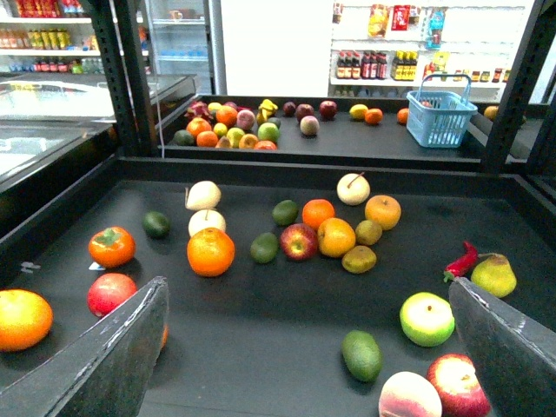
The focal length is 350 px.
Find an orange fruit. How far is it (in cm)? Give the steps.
Pixel: (26, 313)
Edges: (26, 290), (26, 347)
Size in the image = 347 - 290 = 57 px
True size: about 9.0 cm
Depth = focal length * true size / size in the image = 350 * 9.0 / 57 = 55.3 cm
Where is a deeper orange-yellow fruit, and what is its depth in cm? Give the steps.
Pixel: (334, 234)
Edges: (336, 218), (336, 257)
Size in the image = 257 - 218 = 39 px
True size: about 8.6 cm
Depth = focal length * true size / size in the image = 350 * 8.6 / 39 = 77.2 cm
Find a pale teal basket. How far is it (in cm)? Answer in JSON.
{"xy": [439, 125], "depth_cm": 134.3}
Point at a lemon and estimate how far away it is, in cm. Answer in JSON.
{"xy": [358, 110], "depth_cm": 166.6}
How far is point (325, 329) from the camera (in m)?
0.602
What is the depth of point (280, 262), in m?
0.753
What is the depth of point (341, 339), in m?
0.584
